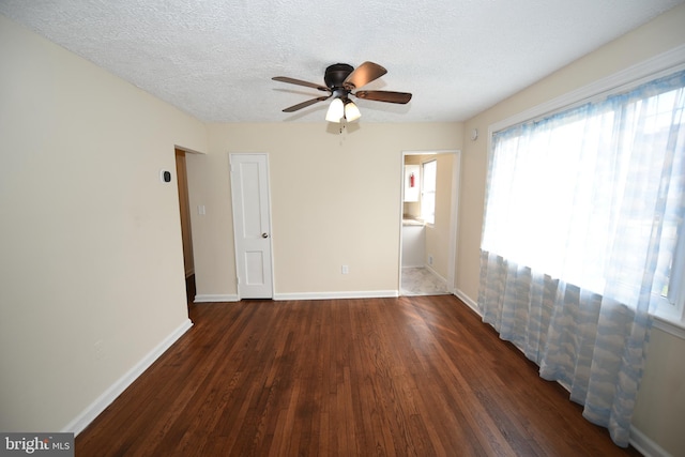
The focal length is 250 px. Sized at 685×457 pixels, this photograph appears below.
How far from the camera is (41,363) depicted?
147cm

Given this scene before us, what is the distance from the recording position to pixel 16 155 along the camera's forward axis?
1383 millimetres

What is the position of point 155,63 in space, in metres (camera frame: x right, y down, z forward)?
(-1.42, -1.25, 1.89)

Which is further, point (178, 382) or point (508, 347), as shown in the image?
point (508, 347)

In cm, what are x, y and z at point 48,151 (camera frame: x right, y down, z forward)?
(-181, -48, 154)

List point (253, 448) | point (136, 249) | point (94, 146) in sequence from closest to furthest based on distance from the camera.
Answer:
point (253, 448), point (94, 146), point (136, 249)

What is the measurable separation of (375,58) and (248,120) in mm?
2146

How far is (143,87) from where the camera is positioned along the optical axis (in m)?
2.28

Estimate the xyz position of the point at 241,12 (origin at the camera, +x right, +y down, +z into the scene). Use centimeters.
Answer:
(-55, -119, 137)

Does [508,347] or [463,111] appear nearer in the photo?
[508,347]

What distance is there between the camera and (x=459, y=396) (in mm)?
1932

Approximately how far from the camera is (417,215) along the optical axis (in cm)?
578

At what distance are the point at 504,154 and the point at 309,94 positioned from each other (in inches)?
84.6

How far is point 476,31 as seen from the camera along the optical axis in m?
1.55

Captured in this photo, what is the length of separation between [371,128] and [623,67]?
7.94ft

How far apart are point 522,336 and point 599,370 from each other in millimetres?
842

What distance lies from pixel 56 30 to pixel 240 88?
3.77 feet

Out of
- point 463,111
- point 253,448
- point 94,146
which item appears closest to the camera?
point 253,448

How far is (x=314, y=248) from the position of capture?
147 inches

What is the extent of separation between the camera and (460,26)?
4.93 feet

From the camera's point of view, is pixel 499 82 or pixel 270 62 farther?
pixel 499 82

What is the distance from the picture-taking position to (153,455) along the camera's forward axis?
1516mm

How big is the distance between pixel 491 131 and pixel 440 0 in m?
2.02
